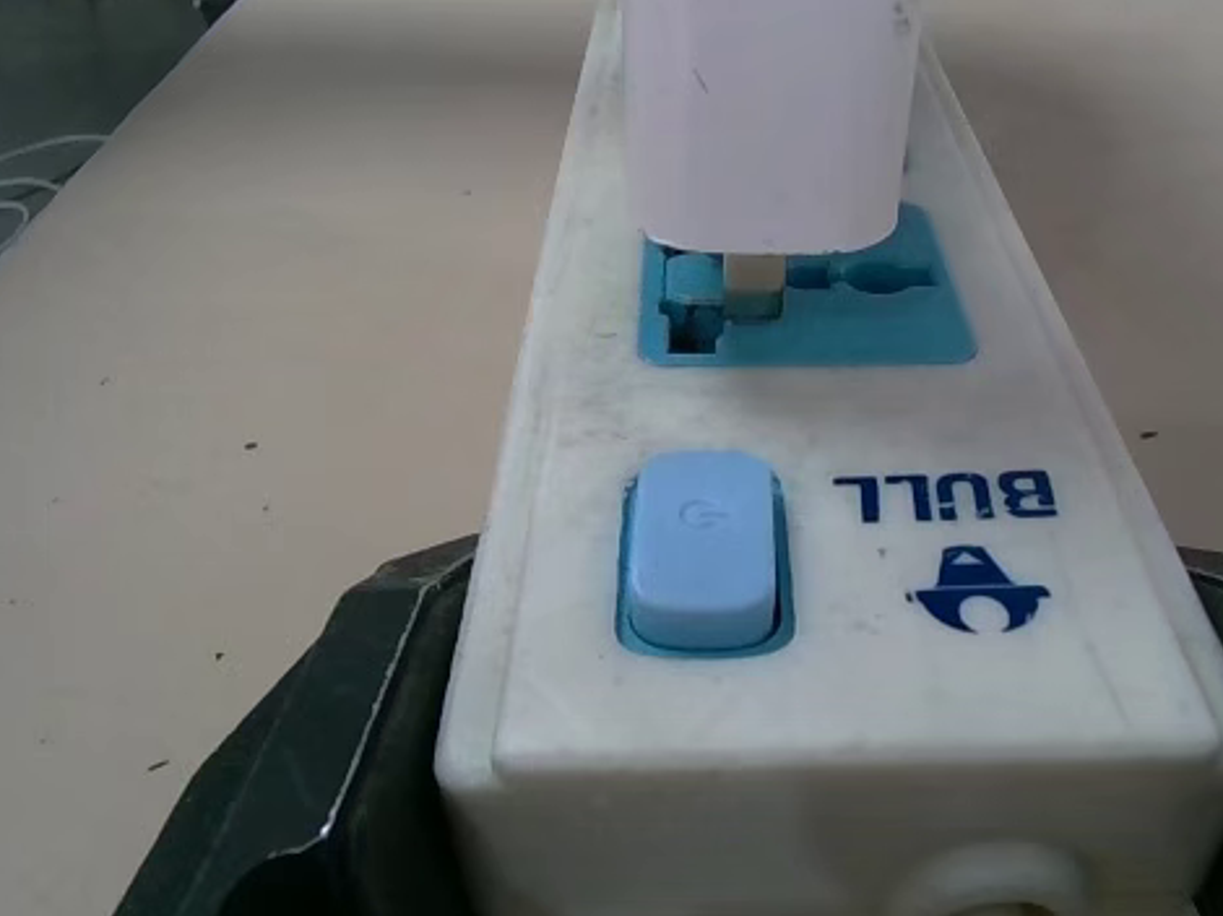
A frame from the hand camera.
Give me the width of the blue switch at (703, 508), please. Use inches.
0.4 in wide.

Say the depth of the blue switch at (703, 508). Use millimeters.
75 mm, roughly.

